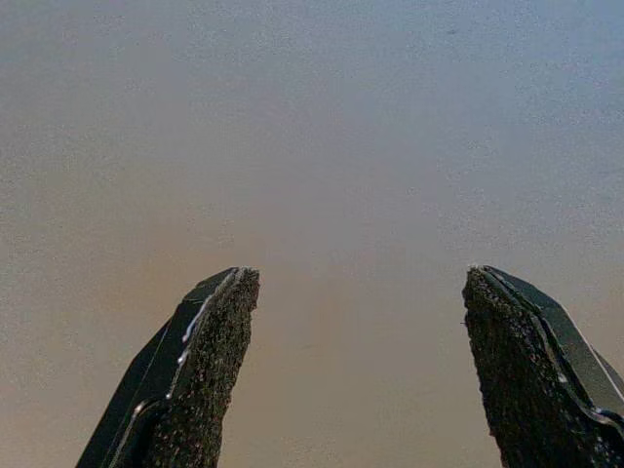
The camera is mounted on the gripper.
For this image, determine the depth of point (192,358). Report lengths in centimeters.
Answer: 7.5 centimeters
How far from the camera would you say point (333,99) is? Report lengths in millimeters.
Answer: 216 millimeters
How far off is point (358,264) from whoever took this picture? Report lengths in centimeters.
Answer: 28.7 centimeters
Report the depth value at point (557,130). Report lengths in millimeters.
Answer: 239 millimeters
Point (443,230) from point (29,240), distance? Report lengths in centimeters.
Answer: 27.4 centimeters
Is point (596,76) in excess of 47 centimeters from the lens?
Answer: no
